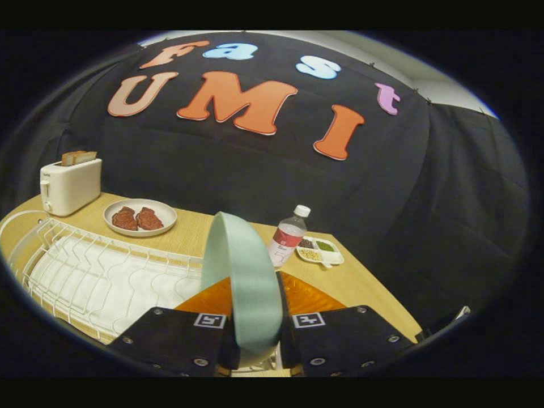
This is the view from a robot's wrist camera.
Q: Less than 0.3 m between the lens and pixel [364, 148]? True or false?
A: false
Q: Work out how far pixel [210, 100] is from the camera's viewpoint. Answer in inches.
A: 18.2 in
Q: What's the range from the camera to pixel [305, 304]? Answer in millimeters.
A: 86 mm
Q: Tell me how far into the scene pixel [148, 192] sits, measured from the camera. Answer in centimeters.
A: 53.0 cm
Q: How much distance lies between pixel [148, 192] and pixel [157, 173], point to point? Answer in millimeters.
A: 90 mm
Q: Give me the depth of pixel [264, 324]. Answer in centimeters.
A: 7.0 cm
